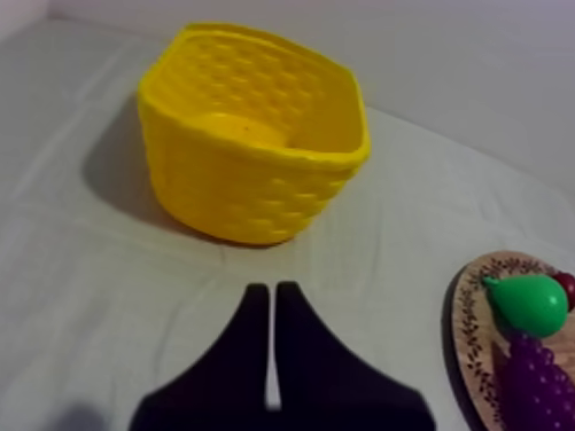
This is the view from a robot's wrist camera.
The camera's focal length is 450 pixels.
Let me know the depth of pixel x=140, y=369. 10.8 inches.
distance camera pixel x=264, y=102 20.7 inches.
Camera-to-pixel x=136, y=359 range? 11.0 inches.
